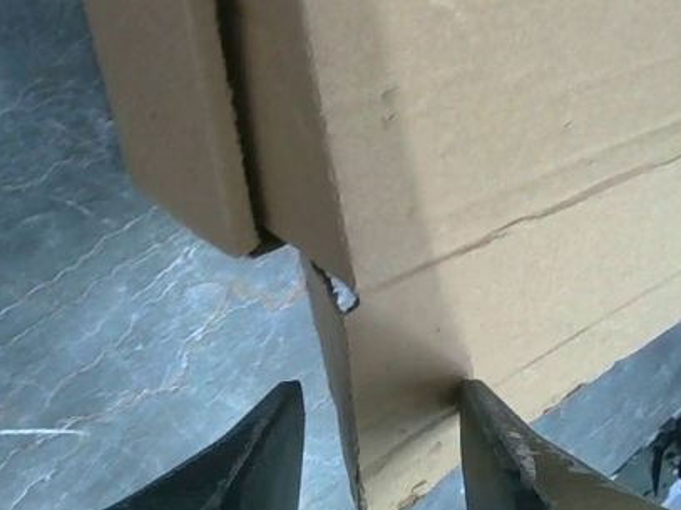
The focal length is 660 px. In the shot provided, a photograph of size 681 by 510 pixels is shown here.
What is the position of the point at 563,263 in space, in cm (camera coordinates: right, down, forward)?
(5.1, 0.2, 14.8)

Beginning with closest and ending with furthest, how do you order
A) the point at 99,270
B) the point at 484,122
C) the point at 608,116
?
the point at 484,122 → the point at 608,116 → the point at 99,270

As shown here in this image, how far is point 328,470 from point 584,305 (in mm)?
151

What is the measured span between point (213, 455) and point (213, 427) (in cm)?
13.2

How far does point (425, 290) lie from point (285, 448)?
3.9cm

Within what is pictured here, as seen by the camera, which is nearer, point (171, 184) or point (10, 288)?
point (171, 184)

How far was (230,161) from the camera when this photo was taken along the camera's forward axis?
115mm

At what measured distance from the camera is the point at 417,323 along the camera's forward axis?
0.123 metres

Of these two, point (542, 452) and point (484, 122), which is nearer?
point (542, 452)

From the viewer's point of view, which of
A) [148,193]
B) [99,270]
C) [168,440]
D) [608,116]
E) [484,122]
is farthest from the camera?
[168,440]

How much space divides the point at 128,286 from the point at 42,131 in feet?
0.158

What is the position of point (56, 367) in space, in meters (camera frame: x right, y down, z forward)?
(-0.079, 0.031, 0.184)

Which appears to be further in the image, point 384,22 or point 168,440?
point 168,440

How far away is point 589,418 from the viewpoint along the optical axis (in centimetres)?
41.0

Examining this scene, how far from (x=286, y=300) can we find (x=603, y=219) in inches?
4.40

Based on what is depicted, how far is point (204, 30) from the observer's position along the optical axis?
0.105m

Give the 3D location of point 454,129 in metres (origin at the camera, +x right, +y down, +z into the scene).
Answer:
(0.020, -0.022, 0.115)

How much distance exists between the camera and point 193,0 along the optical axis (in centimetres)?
10.3

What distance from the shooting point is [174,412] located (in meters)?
0.213

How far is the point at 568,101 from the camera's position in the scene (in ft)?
0.431

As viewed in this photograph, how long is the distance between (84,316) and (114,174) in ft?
0.134

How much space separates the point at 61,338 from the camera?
7.19 inches

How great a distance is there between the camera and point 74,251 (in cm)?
17.7
